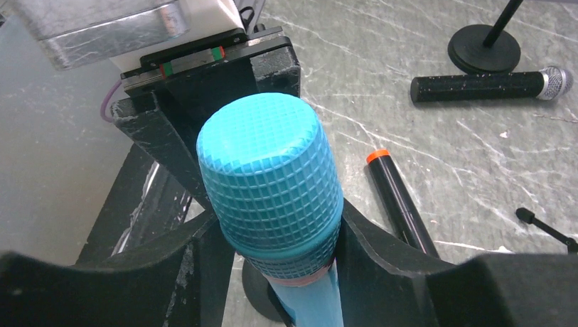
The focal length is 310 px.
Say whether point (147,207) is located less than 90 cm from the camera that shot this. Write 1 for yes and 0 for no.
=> 1
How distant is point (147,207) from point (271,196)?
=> 39.6 cm.
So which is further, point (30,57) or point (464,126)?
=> Point (30,57).
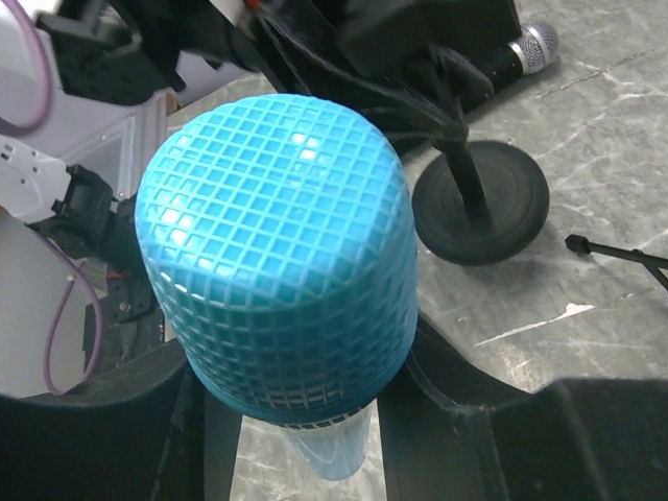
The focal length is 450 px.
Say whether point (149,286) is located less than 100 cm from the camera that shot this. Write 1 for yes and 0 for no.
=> 1
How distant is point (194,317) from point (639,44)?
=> 55.0 cm.
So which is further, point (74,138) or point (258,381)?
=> Point (74,138).
